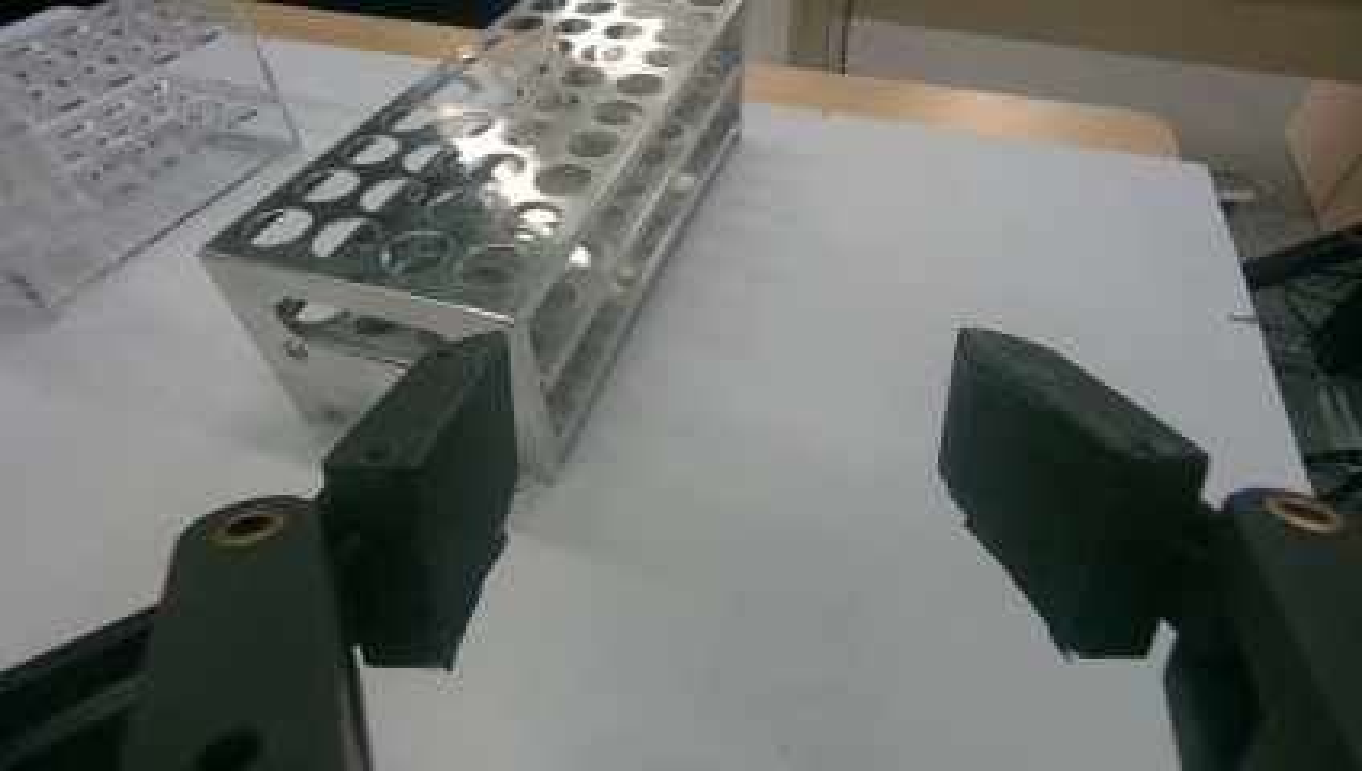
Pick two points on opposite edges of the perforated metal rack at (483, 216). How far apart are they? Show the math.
Real span ≈ 12.5 cm
Opposite edges: (424, 80), (618, 332)
Span in the image = sqrt((618 - 424)^2 + (332 - 80)^2) = 318 px
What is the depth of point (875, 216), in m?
0.331
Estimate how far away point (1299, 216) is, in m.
1.506
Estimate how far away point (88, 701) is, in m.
0.061
